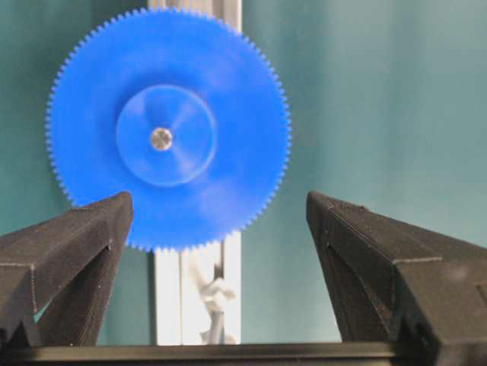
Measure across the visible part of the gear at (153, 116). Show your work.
Actual size ≈ 15.0 cm
Edge pixels: (69, 56), (269, 200)
Size in the image = sqrt((269 - 69)^2 + (200 - 56)^2) = 246 px
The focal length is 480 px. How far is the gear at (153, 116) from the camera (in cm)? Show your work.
Distance = focal length * actual size / size in the image = 480 * 15.0 / 246 = 29.3 cm
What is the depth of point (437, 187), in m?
0.359
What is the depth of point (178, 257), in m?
0.342
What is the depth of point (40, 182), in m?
0.353
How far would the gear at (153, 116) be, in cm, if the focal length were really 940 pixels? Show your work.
Distance = focal length * actual size / size in the image = 940 * 15.0 / 246 = 57.3 cm
